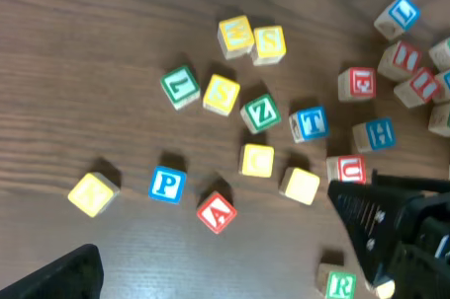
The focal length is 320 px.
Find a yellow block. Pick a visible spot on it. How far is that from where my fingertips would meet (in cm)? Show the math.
Where the fingertips would meet: at (242, 263), depth ≈ 9.5 cm
Yellow block: at (257, 161), depth ≈ 32.6 cm
Forward = object depth − fingertip depth = 32.6 − 9.5 = 23.1 cm
Right of the fingertips ≈ 1.3 cm
Down from the fingertips ≈ -2.3 cm
Total distance = √(forward² + right² + down²) = √(23.1² + 1.3² + (-2.3)²) = 23.3 cm
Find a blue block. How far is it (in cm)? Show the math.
Location: (167, 181)
Edge pixels: (151, 181), (183, 189)
Size in pixels = √((183 − 151)² + (189 − 181)²) = 33 px
True size ≈ 3.1 cm
Distance from the camera = focal length × true size / size in pixels = 320 × 3.1 / 33 = 30.1 cm
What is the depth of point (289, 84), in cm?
36.7
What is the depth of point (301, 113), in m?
0.34
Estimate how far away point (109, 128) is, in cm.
33.6
